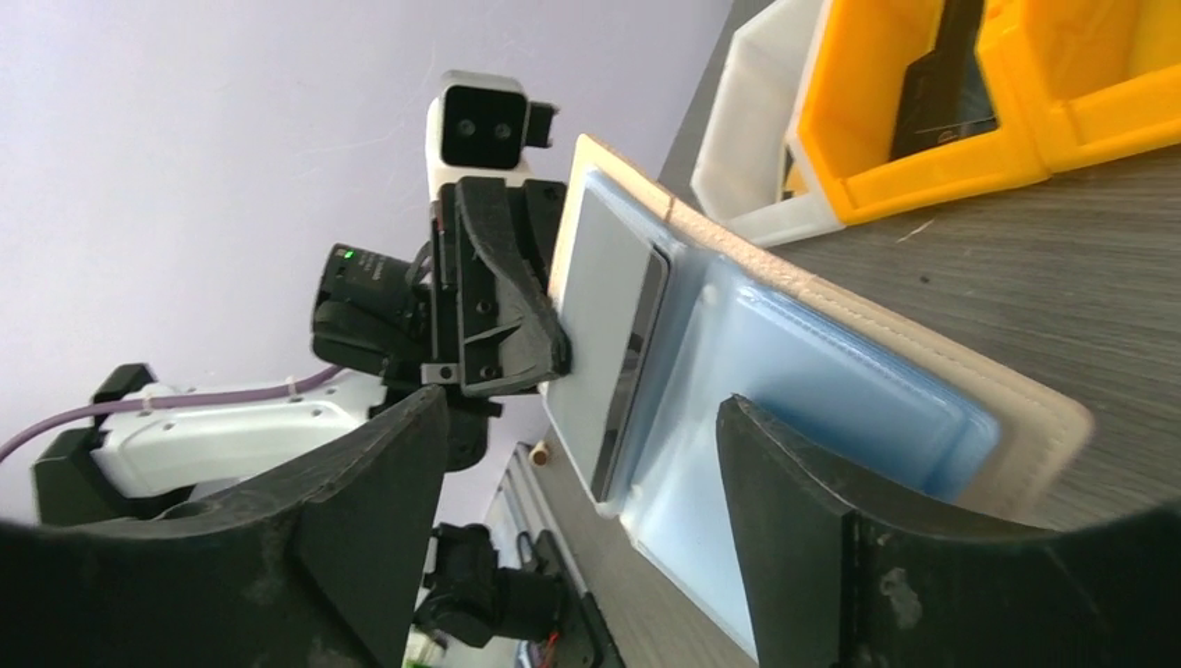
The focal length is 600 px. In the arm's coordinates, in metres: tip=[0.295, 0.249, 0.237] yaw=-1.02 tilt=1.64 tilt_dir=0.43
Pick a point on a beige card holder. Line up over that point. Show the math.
Beige card holder: pixel (1043, 418)
Where the gripper would land: (688, 445)
Offset right in the picture ≈ 0.069 m
Offset up in the picture ≈ -0.031 m, ignoring height (the point only appears above the landing spot because of the viewpoint)
Picture right, in the arm's axes = (cos(yaw), sin(yaw)) = (cos(-1.02), sin(-1.02)) = (0.523, -0.852)
Picture up, in the arm's axes = (-sin(yaw), cos(yaw)) = (0.852, 0.523)
Move = offset right * picture right + offset up * picture up = 0.069 * (0.523, -0.852) + (-0.031) * (0.852, 0.523) = (0.010, -0.075) m
Goal = tip + move = (0.295, 0.249) + (0.010, -0.075) = (0.305, 0.174) m
Distance to move = sqrt(0.010^2 + (-0.075)^2) = 0.076 m
Lined up already (within 0.02 m)? 0.076 >= 0.02, so no
